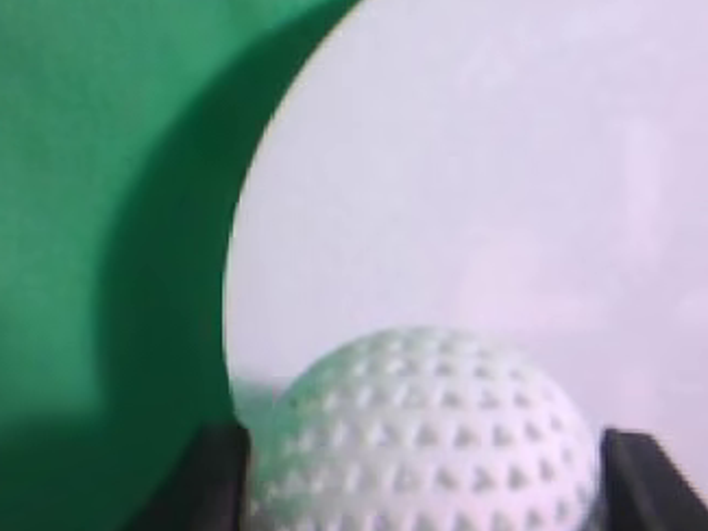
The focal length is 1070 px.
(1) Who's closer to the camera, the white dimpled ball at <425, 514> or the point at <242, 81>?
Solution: white dimpled ball at <425, 514>
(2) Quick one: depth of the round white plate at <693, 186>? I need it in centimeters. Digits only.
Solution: 15.7
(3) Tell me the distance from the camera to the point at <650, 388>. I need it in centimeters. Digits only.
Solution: 16.1
